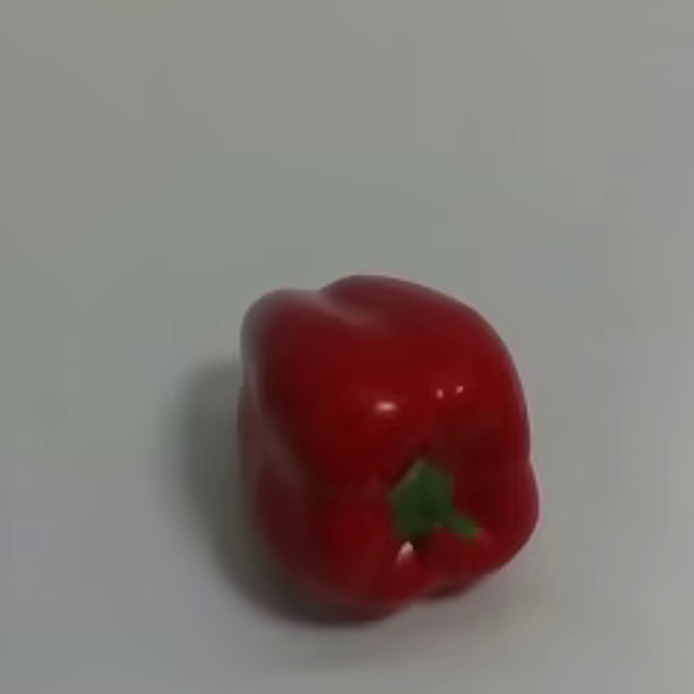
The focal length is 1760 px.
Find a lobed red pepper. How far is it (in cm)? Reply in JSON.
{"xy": [382, 420], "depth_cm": 41.4}
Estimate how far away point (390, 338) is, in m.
0.429
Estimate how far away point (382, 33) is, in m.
0.606
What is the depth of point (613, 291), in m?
0.533
